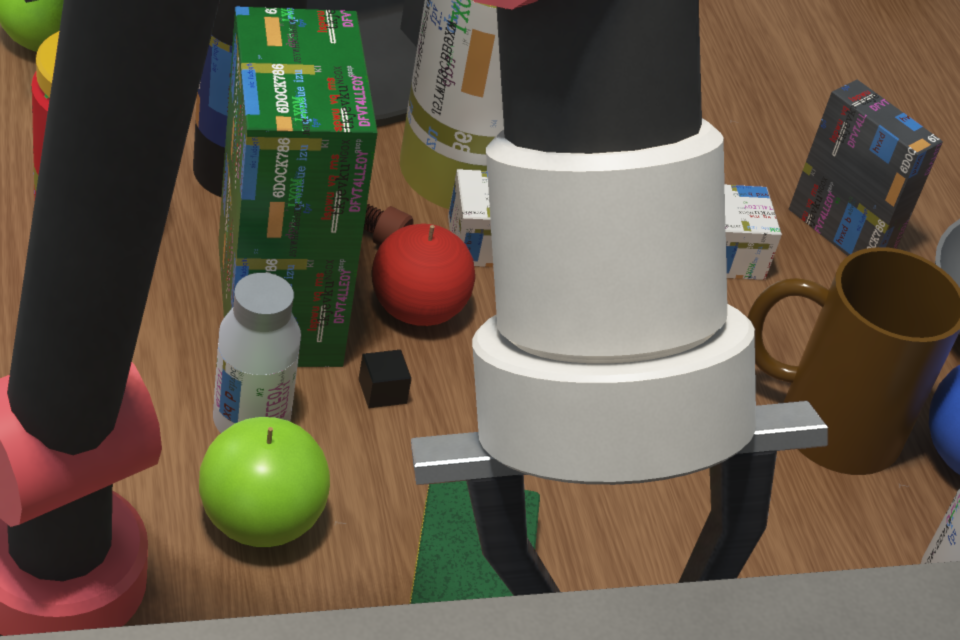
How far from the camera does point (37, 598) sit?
839 mm

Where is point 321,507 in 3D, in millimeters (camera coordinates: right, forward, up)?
(-80, 908, -94)

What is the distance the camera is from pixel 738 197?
1.121 metres

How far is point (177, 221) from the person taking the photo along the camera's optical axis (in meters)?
1.085

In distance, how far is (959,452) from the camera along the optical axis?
1000 mm

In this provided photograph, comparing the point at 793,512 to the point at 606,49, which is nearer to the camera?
the point at 606,49

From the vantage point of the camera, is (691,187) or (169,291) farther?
(169,291)

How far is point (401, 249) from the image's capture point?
1022mm

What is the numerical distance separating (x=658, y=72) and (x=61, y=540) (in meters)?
0.493

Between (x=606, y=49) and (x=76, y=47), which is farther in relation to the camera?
(x=76, y=47)

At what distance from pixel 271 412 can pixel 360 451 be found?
0.184 feet

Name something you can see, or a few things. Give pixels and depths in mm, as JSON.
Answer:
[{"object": "mug", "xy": [864, 358], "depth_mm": 964}, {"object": "block", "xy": [384, 378], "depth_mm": 990}]

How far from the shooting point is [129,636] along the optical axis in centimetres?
24.2

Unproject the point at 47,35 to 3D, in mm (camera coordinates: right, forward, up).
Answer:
(-275, 1146, 181)

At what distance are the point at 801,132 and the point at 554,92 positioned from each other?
2.793 ft

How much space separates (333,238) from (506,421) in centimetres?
51.3

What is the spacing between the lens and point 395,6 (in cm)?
125.9

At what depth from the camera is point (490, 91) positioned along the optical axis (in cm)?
106.4
